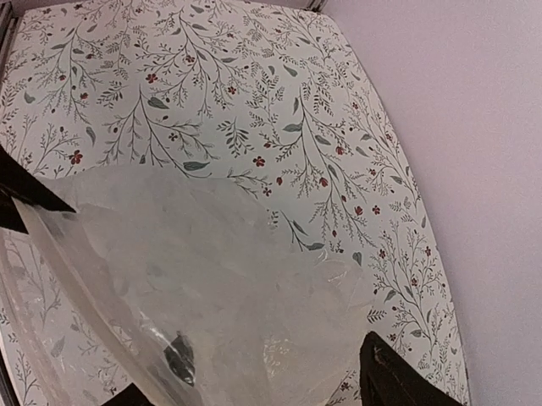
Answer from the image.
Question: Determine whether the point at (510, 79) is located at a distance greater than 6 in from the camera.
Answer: Yes.

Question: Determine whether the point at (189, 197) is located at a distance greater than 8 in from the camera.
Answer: Yes.

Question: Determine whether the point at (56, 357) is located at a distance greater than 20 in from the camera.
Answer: No.

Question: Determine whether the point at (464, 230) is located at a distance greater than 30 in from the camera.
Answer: No.

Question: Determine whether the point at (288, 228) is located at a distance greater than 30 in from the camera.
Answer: No.

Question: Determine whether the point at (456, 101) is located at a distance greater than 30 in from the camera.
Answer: No.

